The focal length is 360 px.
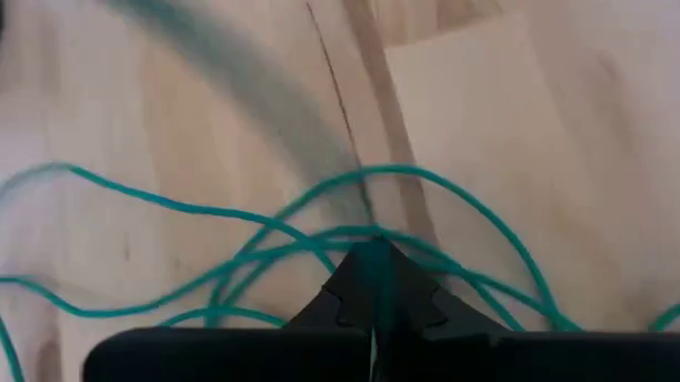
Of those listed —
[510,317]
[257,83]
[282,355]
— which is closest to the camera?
[282,355]

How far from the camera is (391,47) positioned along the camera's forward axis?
4.75 inches

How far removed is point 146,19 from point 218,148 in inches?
2.43

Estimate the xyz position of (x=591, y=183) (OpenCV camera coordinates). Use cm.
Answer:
(7.4, -0.2, 10.5)

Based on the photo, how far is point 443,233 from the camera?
108 millimetres

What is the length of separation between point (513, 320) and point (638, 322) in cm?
3.3

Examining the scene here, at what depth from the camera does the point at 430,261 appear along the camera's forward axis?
107 mm

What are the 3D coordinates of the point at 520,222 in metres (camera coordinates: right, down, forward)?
(0.053, 0.009, 0.106)

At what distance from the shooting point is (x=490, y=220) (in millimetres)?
106

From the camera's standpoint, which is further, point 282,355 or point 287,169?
point 287,169

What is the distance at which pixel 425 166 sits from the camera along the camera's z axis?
112 millimetres

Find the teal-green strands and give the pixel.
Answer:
(336, 234)

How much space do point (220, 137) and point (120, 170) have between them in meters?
0.039

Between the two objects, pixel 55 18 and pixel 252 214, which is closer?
pixel 252 214

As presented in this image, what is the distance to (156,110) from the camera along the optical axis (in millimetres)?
130

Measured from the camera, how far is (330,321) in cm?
6.0

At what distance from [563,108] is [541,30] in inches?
1.05

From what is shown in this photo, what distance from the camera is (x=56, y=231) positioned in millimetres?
127
